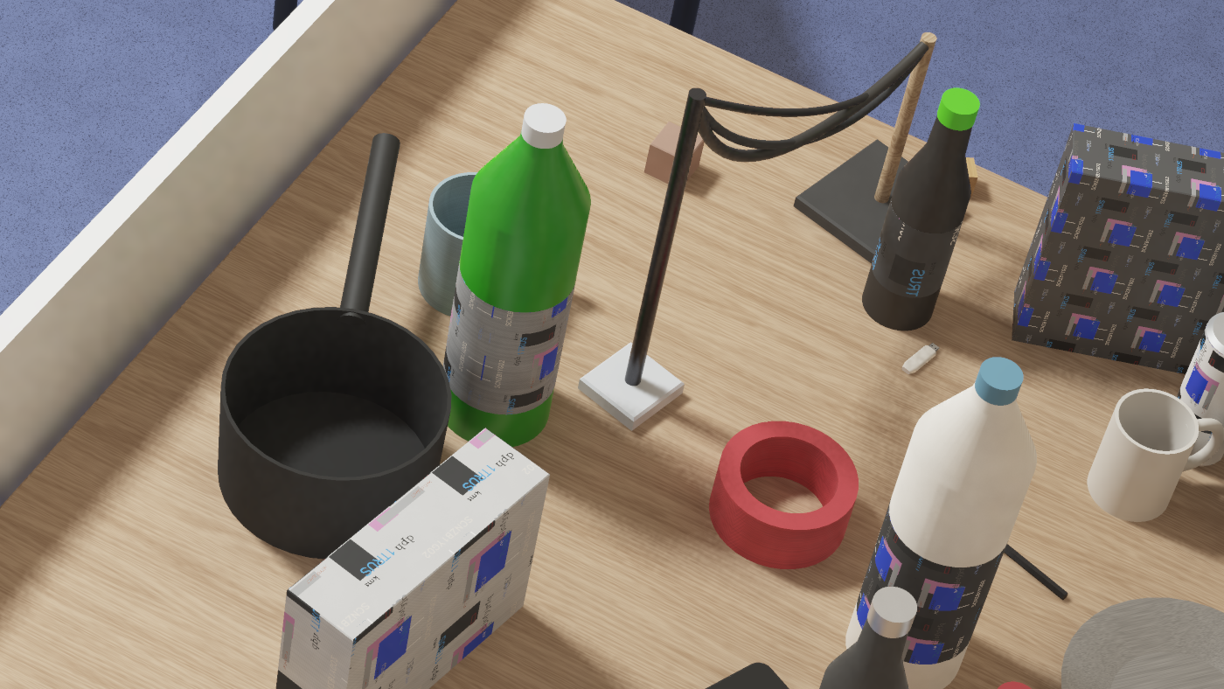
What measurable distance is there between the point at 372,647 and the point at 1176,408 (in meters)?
0.705

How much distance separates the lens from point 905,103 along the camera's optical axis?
8.295 feet

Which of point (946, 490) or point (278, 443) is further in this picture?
point (278, 443)

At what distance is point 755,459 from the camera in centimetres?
238.1

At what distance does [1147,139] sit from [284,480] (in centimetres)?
74.0

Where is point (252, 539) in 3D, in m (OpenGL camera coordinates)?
(-0.267, -0.145, -2.289)

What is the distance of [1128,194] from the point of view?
2.410m

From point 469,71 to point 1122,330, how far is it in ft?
1.979

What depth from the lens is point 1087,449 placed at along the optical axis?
2474 millimetres

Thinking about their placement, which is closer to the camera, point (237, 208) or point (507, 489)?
point (507, 489)

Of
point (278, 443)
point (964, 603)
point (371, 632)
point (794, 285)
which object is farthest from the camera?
point (794, 285)

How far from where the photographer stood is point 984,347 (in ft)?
8.314

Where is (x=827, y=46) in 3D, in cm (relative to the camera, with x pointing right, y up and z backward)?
(27.8, 38.4, -397.8)

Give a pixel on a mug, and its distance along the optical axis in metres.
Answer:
(1147, 454), 2.371 metres

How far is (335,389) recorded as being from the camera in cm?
239.0

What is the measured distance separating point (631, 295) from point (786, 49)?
1.501 m

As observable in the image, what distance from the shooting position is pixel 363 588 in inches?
81.91

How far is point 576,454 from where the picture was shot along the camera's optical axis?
239.2 centimetres
